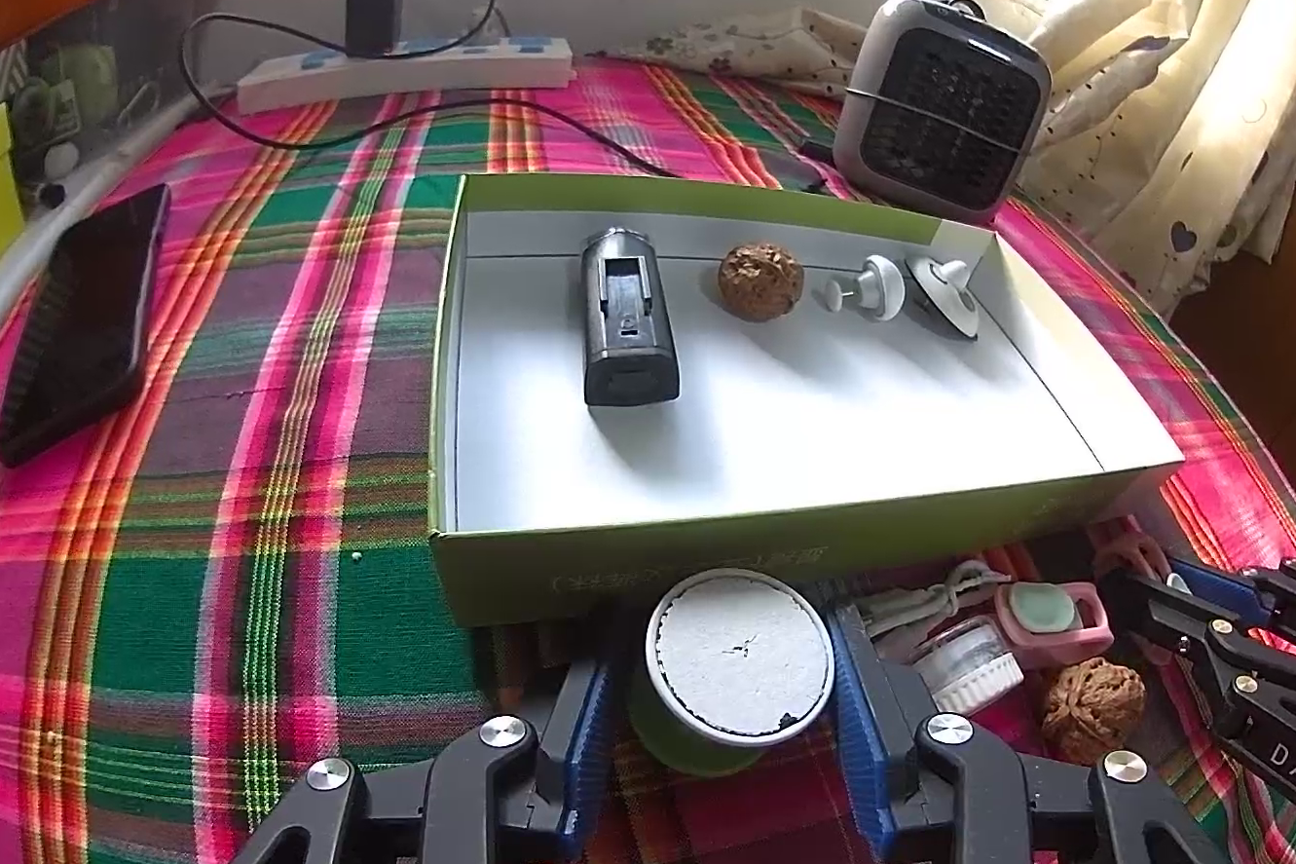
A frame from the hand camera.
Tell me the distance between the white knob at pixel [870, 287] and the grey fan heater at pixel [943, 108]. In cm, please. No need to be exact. About 17 cm, straight-line.
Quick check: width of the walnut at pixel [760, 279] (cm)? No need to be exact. Something like 3 cm.
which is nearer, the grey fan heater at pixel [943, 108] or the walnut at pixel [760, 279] The walnut, I think.
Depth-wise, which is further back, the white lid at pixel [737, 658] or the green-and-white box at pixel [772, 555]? The green-and-white box is further.
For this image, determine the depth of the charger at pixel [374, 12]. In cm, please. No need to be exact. The charger at pixel [374, 12] sits about 27 cm away.
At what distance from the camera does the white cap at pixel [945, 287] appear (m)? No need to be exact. The depth is 0.23 m.
